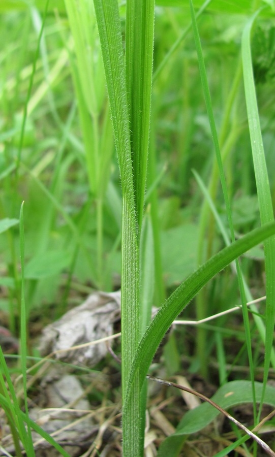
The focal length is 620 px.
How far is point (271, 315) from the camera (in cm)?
15.1
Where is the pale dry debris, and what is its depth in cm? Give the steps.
Pixel: (83, 329)
Opposite edges: (43, 356), (120, 297)
Size in the image = √((120 − 43)² + (356 − 297)²) = 97 px
Actual size ≈ 3.0 cm
Distance from the camera = focal length × actual size ÷ size in the image = 620 × 3.0 ÷ 97 = 19.2 cm
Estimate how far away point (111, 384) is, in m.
0.194
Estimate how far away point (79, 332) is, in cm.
19.3
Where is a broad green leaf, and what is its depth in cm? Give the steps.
Pixel: (179, 252)
Opposite edges: (172, 285), (185, 224)
Size in the image = √((185 − 172)² + (285 − 224)²) = 62 px
Actual size ≈ 2.4 cm
Distance from the camera = focal length × actual size ÷ size in the image = 620 × 2.4 ÷ 62 = 24.0 cm
